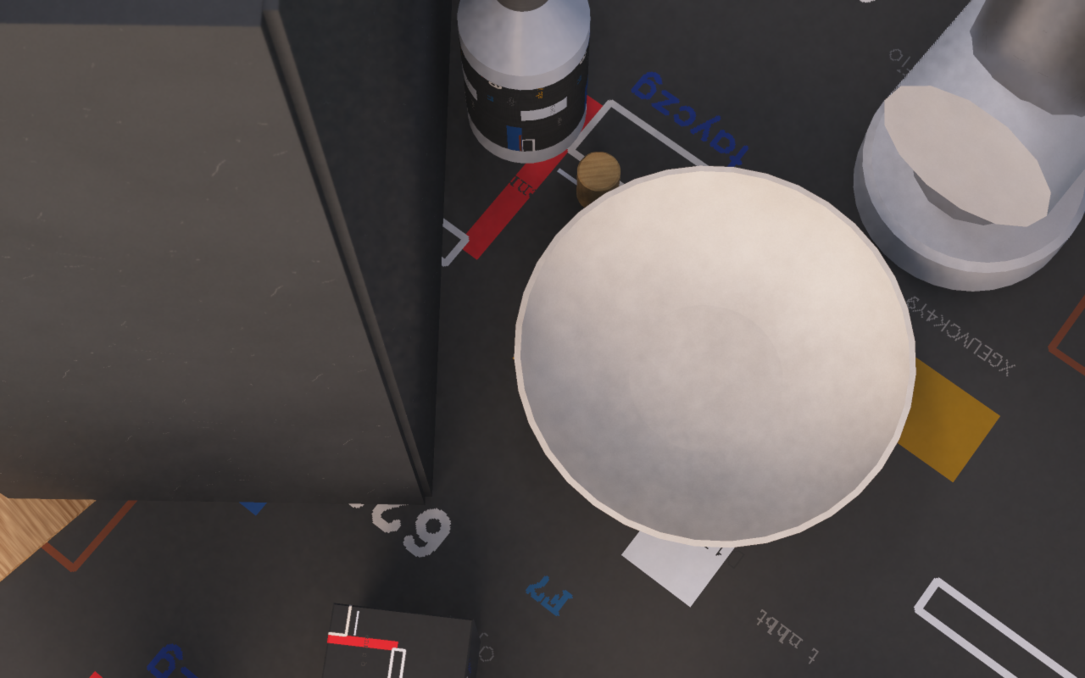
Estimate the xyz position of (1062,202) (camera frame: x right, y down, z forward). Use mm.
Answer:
(264, -69, 821)

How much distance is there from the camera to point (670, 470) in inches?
31.84

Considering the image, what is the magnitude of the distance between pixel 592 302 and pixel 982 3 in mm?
238

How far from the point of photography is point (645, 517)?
776 mm

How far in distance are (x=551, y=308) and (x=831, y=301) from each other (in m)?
0.143

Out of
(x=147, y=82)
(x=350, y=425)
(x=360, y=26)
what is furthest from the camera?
(x=350, y=425)

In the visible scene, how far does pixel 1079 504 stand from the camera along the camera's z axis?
80.7 cm

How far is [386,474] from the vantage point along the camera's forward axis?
0.746 meters

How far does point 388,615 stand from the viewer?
2.358 ft

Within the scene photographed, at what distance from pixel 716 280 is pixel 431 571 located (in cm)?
21.0

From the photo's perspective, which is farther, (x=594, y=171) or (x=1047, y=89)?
(x=594, y=171)

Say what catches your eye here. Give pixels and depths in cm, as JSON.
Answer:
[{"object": "cylinder", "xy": [596, 176], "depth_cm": 83.3}]

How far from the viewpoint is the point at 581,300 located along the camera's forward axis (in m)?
0.824

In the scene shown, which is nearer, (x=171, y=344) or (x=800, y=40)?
(x=171, y=344)

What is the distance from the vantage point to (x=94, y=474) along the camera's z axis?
756mm

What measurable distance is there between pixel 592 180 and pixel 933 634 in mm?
283

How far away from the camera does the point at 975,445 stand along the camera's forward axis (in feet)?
2.682

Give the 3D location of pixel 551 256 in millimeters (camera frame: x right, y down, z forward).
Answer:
(4, -41, 799)
